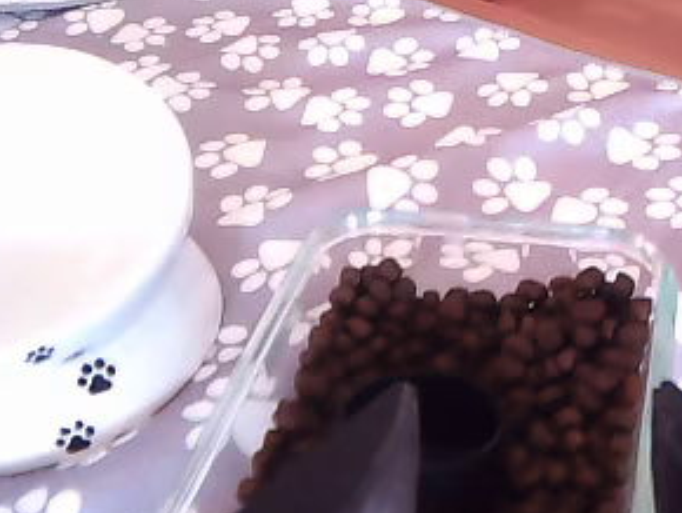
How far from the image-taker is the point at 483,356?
32.2 centimetres

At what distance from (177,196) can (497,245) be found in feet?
0.40

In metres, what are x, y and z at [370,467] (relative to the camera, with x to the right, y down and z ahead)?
(0.003, 0.021, 0.108)

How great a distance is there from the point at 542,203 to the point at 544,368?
132 millimetres

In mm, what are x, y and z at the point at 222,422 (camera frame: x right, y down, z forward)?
(-38, 55, 369)

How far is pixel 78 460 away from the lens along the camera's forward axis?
1.221ft

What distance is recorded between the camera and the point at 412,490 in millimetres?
124

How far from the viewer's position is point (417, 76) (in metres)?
0.52

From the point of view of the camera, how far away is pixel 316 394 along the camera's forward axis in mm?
316

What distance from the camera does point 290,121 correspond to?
0.51 metres

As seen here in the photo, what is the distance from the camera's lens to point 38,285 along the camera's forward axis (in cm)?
39.0

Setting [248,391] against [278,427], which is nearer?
[278,427]

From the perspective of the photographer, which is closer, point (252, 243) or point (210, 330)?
point (210, 330)

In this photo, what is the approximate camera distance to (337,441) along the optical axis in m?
0.12

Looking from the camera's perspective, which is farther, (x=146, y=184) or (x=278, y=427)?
(x=146, y=184)

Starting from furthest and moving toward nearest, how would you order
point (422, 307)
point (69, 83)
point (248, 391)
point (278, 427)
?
point (69, 83) → point (248, 391) → point (422, 307) → point (278, 427)

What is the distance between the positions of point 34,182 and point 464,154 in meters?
0.17

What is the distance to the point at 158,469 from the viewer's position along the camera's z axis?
14.14 inches

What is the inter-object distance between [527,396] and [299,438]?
65 millimetres

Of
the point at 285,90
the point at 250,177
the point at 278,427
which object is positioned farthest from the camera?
the point at 285,90

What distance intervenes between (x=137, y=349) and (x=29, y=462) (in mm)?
48

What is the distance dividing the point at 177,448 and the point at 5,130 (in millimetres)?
140

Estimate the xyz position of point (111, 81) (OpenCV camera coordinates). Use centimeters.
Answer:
(-8.2, -6.4, 40.3)
